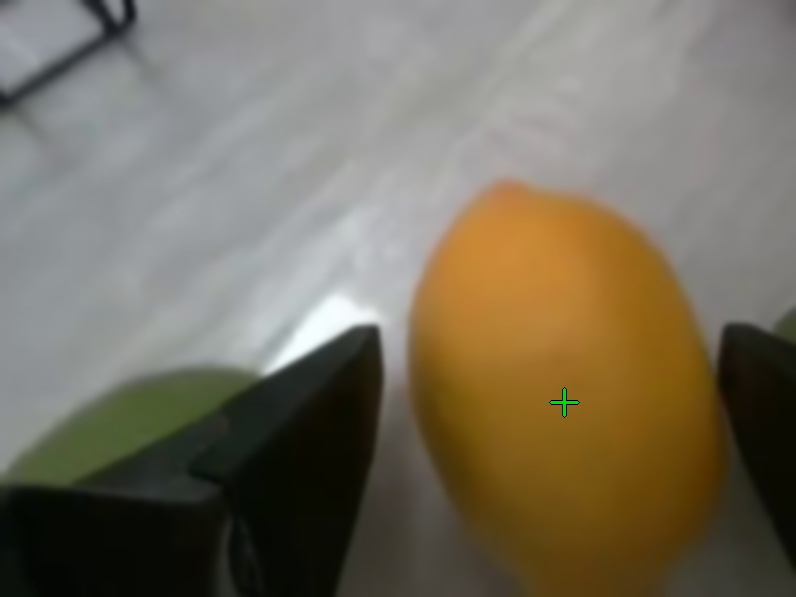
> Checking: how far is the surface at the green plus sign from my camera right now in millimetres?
94 mm
